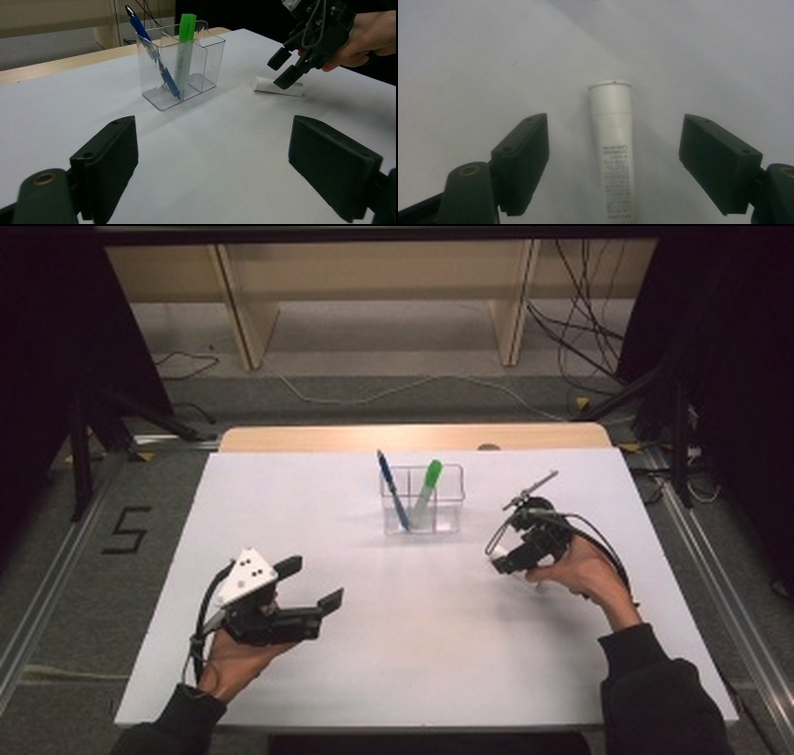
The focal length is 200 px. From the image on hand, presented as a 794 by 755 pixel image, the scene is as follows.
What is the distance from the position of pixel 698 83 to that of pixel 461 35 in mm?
172

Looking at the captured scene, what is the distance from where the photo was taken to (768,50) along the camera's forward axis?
14.0cm

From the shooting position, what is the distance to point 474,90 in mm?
141

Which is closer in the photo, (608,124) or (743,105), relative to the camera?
(608,124)

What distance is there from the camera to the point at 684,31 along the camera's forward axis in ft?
0.472

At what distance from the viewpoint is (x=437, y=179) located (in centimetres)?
13.2

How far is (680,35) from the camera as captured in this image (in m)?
0.143

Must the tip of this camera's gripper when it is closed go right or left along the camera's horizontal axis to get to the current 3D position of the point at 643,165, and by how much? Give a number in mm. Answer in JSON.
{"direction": "right", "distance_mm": 22}

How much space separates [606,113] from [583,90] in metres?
0.035

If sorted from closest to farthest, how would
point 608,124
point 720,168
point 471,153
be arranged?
point 720,168 < point 608,124 < point 471,153

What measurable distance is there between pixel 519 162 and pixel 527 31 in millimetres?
112

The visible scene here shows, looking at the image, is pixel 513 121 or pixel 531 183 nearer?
pixel 531 183

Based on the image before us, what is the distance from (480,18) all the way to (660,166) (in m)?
0.164

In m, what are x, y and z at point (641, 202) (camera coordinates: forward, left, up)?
(0.127, -0.029, -0.057)

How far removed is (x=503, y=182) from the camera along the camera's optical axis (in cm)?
6.6

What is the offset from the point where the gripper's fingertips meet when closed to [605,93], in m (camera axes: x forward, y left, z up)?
(0.000, 0.003, 0.017)

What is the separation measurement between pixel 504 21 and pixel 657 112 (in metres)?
0.127

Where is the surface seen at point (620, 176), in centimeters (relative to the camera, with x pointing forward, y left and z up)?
(10.7, -1.3, -3.4)

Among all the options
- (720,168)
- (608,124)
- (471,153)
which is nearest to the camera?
(720,168)

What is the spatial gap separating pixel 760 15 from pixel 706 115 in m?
0.085

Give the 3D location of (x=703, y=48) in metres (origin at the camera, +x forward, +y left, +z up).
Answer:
(0.141, -0.076, 0.045)

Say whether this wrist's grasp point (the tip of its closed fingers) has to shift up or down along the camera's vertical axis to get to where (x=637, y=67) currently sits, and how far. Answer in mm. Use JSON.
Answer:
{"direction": "up", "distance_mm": 37}

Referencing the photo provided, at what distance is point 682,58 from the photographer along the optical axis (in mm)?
140

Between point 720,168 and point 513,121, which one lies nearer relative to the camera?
point 720,168

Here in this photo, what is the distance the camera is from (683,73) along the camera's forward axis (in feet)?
0.455

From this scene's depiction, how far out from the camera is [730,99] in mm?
135

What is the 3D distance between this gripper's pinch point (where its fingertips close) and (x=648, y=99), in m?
0.039
